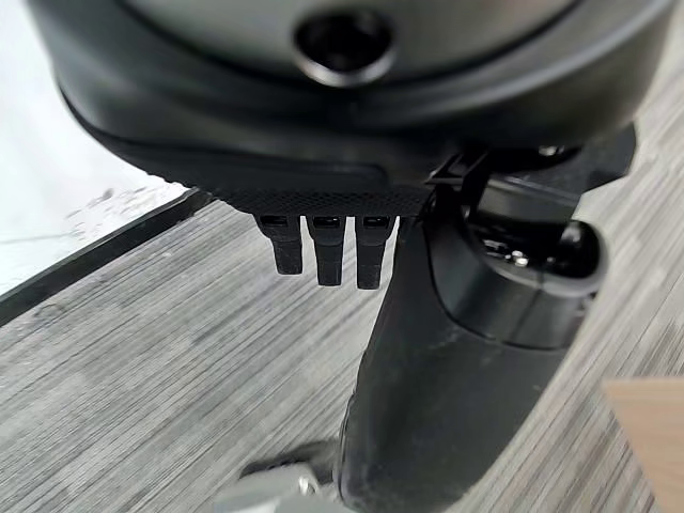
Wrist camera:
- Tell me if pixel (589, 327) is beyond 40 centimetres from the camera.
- yes
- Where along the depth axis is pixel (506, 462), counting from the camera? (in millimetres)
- approx. 616 millimetres
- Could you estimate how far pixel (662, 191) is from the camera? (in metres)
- approx. 0.950 metres
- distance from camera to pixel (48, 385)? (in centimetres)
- approx. 47.6 centimetres
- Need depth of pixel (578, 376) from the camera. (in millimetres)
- approx. 705 millimetres
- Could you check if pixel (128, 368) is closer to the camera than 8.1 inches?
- no
